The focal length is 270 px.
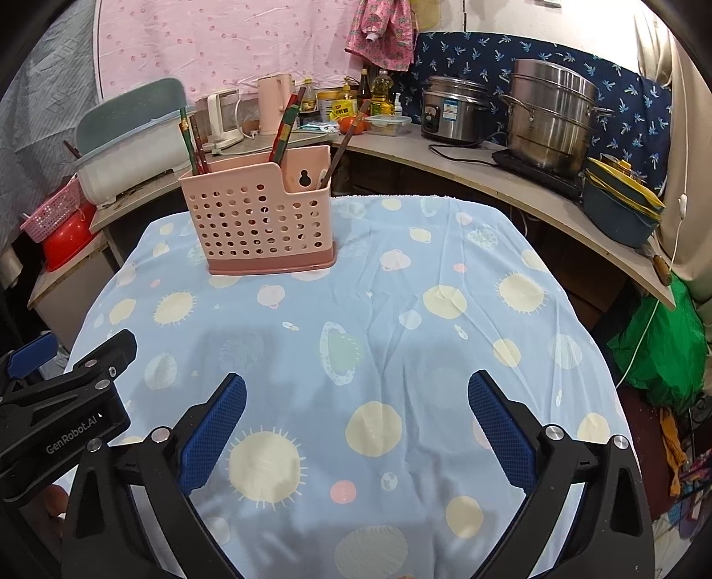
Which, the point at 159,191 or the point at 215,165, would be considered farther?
the point at 159,191

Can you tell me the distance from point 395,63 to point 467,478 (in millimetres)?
1507

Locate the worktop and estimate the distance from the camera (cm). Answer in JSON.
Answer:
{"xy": [512, 178], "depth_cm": 61.2}

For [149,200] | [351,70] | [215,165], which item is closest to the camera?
[215,165]

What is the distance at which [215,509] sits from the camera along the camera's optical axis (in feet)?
0.483

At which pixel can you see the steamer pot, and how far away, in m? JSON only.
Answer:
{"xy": [550, 120], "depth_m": 0.470}

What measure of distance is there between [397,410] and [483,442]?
0.079 m

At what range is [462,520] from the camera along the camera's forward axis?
14.3 centimetres

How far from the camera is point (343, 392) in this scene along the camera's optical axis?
232mm

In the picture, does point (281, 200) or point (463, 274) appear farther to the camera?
point (463, 274)

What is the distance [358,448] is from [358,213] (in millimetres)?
364

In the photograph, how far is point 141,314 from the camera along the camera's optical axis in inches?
11.68

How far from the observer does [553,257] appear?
0.585 m

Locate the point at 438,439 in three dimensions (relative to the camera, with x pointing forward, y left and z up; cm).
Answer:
(19.6, -6.5, -11.3)

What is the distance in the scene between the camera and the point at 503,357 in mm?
247

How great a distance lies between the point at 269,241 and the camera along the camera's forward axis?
327mm

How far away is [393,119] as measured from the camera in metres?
0.883

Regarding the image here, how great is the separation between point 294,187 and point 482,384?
33.0cm

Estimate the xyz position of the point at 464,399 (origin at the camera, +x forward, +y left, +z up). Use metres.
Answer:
(0.220, -0.094, -0.088)
